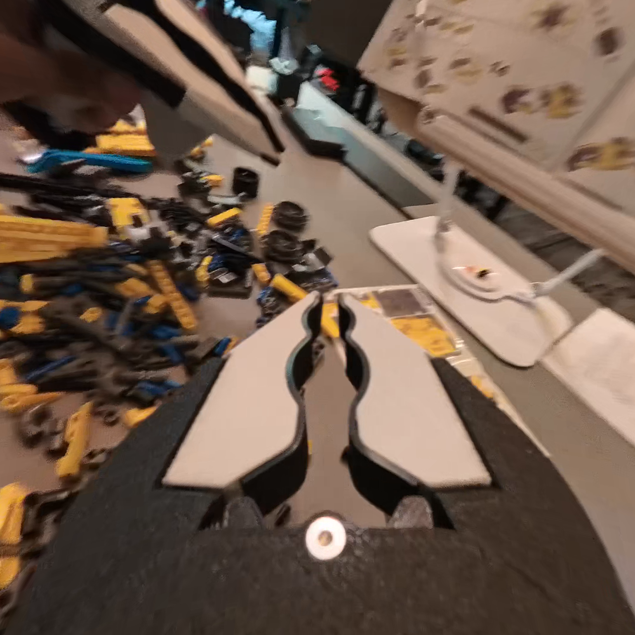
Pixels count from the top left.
In the comparison between the point at column 493, row 175 and the point at column 159, row 488, the closer to the camera is the point at column 159, row 488.
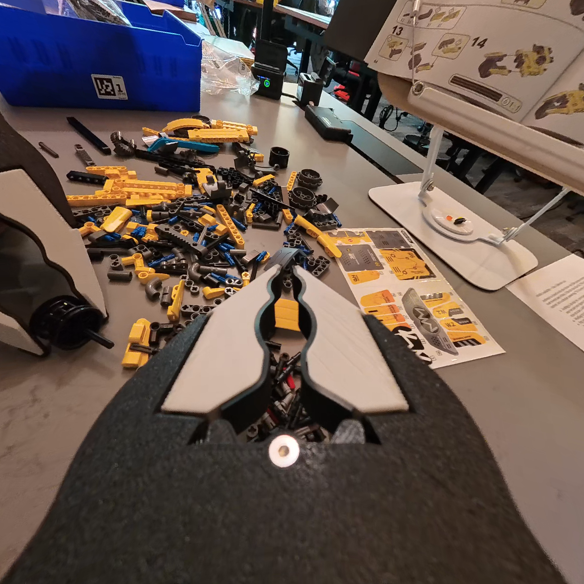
In the comparison between the point at column 329, row 40 and the point at column 26, row 160, the closer to the camera is the point at column 26, row 160.
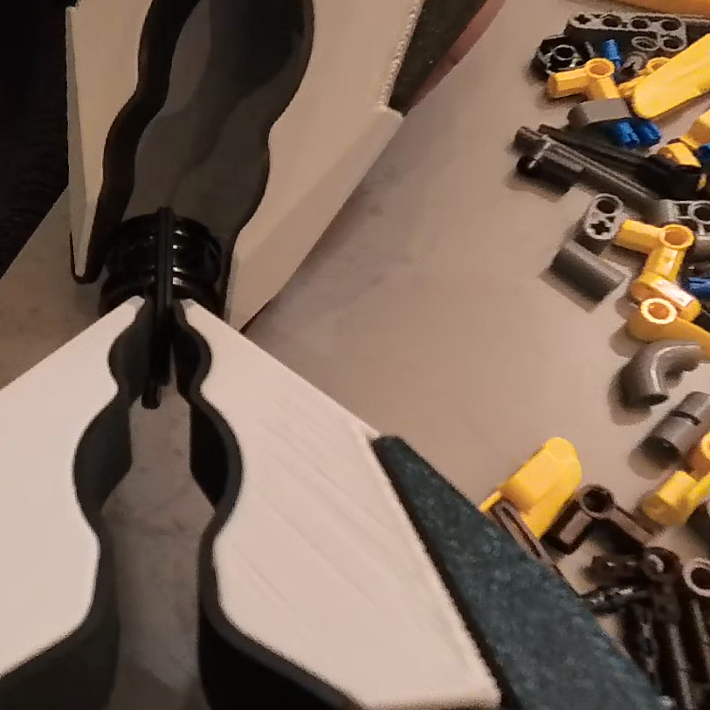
In the comparison between the point at column 483, row 185 and the point at column 106, row 207, the closer to the camera is the point at column 106, row 207.
